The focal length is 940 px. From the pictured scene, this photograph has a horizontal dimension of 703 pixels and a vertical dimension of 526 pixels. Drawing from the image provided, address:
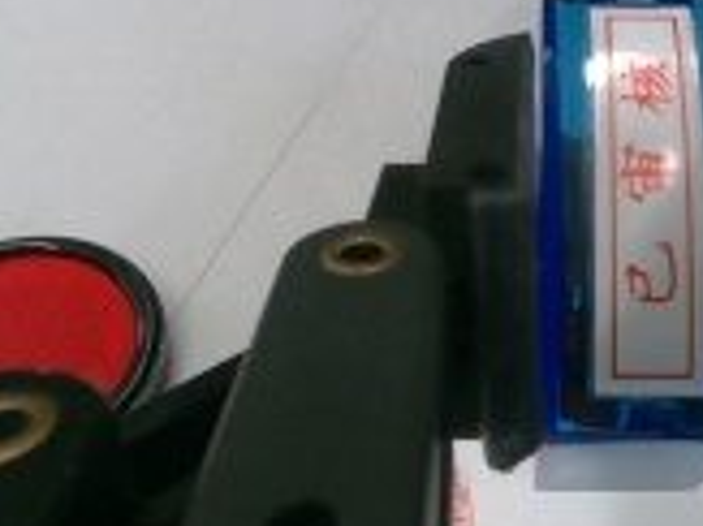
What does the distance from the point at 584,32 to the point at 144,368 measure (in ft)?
0.63

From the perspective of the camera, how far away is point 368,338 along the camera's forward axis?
0.07 metres

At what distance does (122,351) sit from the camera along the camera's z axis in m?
0.26

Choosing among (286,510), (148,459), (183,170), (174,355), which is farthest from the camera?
(183,170)

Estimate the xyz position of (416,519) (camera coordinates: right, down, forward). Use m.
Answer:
(0.004, 0.015, 0.055)

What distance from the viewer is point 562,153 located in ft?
0.28

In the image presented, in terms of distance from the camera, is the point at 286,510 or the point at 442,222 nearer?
the point at 286,510

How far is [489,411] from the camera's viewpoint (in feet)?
0.30

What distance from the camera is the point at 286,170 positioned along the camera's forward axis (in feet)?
1.02

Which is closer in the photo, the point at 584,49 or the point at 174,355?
the point at 584,49

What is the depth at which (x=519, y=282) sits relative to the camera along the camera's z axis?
83 mm

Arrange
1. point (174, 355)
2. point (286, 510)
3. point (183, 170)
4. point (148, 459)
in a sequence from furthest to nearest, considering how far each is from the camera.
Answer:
point (183, 170), point (174, 355), point (148, 459), point (286, 510)

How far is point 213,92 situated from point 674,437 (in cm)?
26.5

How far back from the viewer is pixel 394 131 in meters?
0.32

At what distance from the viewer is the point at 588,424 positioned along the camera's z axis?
87 millimetres

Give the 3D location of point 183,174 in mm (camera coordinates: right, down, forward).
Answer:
(-50, -28, 308)

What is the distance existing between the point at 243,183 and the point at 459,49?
0.10 metres

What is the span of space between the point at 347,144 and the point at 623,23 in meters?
0.23

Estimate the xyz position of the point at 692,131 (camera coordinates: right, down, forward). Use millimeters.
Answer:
(31, -12, 81)

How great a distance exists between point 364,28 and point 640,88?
10.86 inches

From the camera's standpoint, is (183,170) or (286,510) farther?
(183,170)

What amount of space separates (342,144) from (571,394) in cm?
23.6

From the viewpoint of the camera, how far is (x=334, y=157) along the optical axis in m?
0.31
